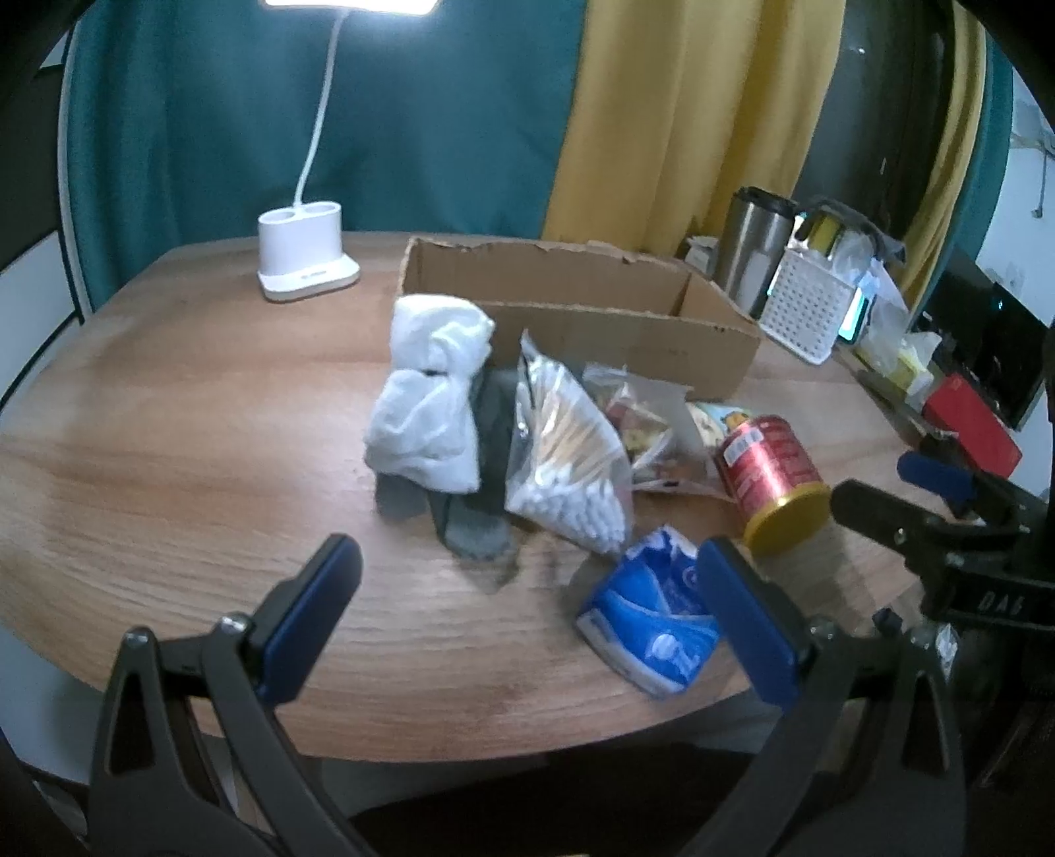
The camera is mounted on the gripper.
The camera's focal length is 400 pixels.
Cropping away the half of the image without the white desk lamp, which half would be kept, right or left?
Answer:
left
Lowering the maximum range of a depth filter until one of the white desk lamp or the blue tissue pack is dropped, which goes first?
Answer:
the white desk lamp
If a loop walks image rows from top to bottom, which of the blue tissue pack or the white desk lamp does it hit last?
Answer:
the blue tissue pack
Going from the bottom of the image toward the top, which do you get to later: the white desk lamp or the blue tissue pack?
Answer:
the white desk lamp
For which would a laser rangefinder at the camera measure a shorter light flight time: the white desk lamp or the blue tissue pack?
Answer:
the blue tissue pack
Going to the white desk lamp after the blue tissue pack, would the gripper head left or right?
Answer:
left
